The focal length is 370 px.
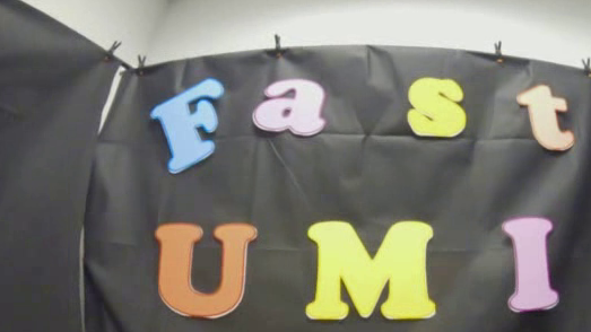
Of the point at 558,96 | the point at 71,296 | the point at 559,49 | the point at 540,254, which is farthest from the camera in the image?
the point at 559,49

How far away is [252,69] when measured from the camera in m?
1.325

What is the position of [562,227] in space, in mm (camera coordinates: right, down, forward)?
(768, 161, 863)

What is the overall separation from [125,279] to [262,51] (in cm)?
102.2

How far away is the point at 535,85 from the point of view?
112.3 centimetres

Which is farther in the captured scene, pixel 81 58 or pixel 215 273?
pixel 81 58

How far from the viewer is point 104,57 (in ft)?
4.304

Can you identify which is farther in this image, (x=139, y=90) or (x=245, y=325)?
(x=139, y=90)

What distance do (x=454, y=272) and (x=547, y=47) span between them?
1174 millimetres

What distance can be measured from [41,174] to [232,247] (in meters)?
0.686

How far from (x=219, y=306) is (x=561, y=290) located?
98.9 centimetres

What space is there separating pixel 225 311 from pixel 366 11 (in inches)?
55.46

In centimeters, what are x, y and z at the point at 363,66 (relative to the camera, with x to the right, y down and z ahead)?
(21.7, -40.6, 123.3)

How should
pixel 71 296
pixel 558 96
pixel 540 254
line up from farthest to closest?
pixel 558 96
pixel 71 296
pixel 540 254

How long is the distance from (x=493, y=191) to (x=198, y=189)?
88.6 centimetres

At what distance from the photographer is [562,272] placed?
81.7 centimetres

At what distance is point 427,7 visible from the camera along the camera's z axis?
1.425 metres

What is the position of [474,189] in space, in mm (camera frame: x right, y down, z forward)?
(509, 57, 981)

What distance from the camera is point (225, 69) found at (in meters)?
1.350

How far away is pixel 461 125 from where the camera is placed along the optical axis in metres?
1.082

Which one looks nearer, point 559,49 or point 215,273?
point 215,273

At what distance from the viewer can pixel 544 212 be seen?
90.0 cm

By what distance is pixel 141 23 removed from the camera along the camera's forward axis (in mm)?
1606
